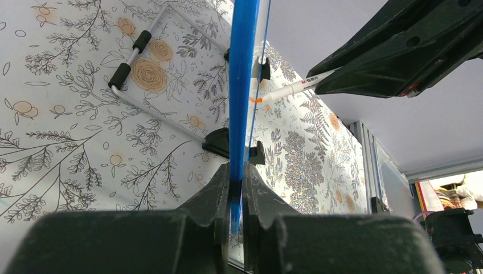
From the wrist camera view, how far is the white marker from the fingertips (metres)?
0.112 m

